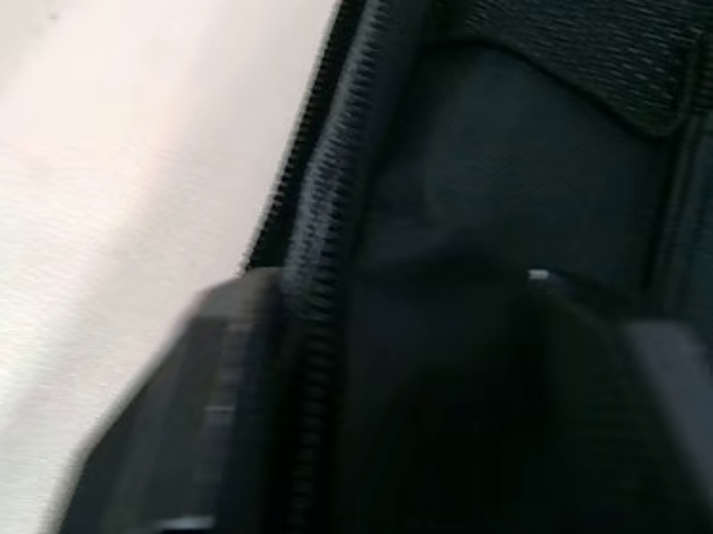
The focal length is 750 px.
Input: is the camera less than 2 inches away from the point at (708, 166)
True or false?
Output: False
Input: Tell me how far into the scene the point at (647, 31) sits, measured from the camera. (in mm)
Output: 118 millimetres
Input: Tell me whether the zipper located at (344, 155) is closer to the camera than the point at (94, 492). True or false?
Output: False
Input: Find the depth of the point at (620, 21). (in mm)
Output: 117 millimetres
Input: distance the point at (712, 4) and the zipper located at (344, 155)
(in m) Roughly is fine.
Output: 0.07 metres
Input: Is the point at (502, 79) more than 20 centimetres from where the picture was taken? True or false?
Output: False
